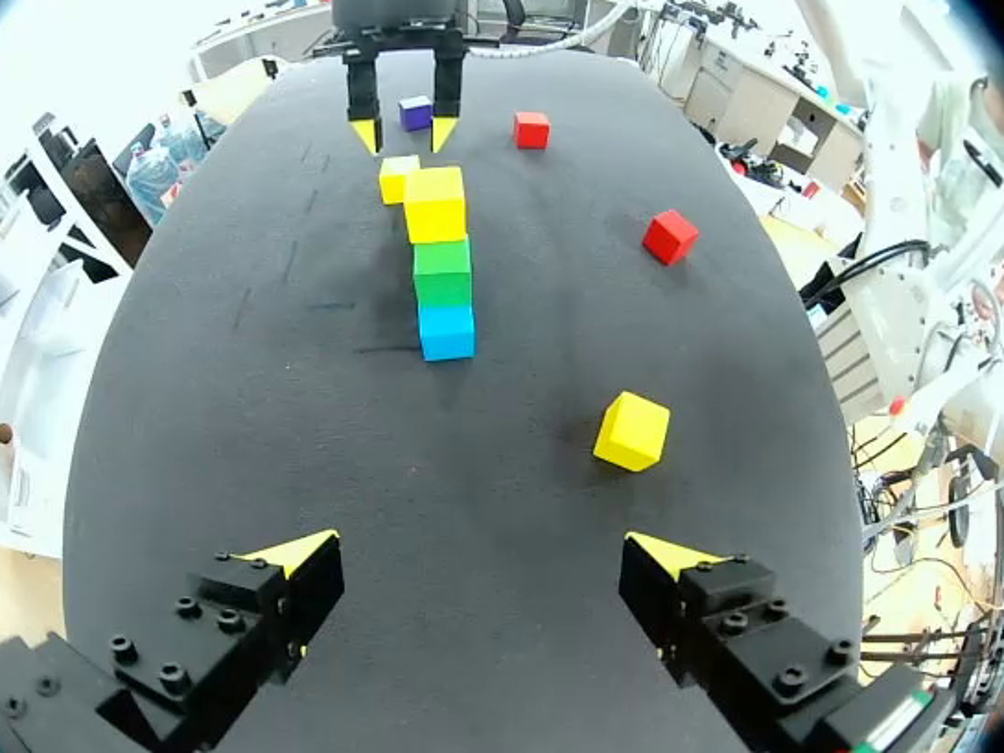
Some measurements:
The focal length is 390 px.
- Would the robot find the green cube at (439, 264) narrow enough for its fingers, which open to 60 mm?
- Yes
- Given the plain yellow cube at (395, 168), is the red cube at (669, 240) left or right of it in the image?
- Right
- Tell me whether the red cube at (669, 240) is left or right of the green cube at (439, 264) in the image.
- Right
